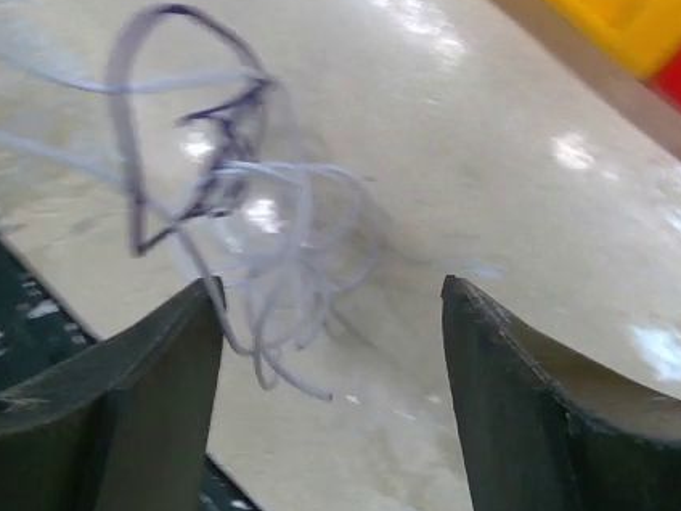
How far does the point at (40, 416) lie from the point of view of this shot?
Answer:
I'd estimate 69 millimeters.
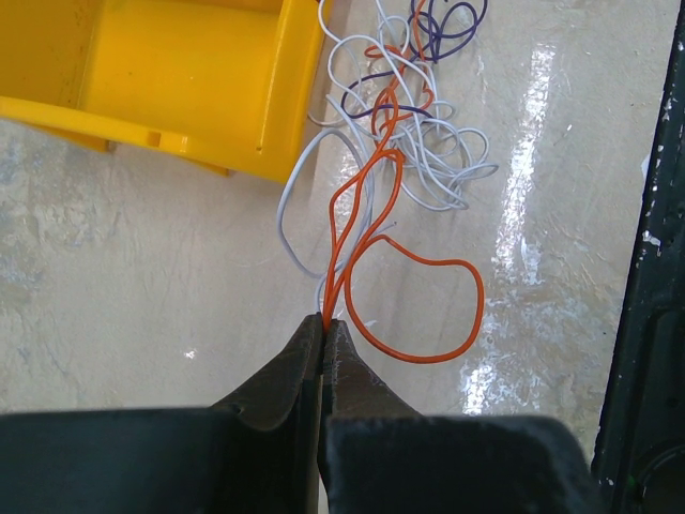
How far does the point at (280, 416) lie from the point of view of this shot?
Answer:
I'd estimate 67 millimeters.
